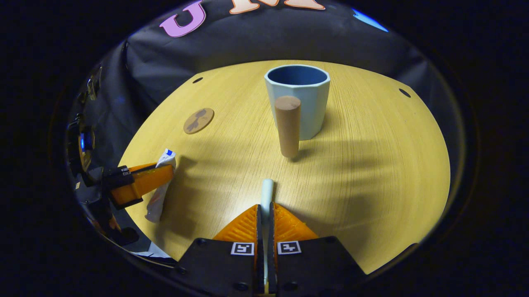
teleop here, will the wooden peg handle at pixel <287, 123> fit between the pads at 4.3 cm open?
Yes

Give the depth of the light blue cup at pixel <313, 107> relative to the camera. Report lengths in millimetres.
It's 129 mm away.

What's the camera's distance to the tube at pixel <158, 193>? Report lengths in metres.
It's 0.153 m away.

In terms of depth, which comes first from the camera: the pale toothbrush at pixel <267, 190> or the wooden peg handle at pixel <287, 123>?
It looks like the wooden peg handle is nearer.

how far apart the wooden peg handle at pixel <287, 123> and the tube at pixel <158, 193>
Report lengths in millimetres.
~222 mm

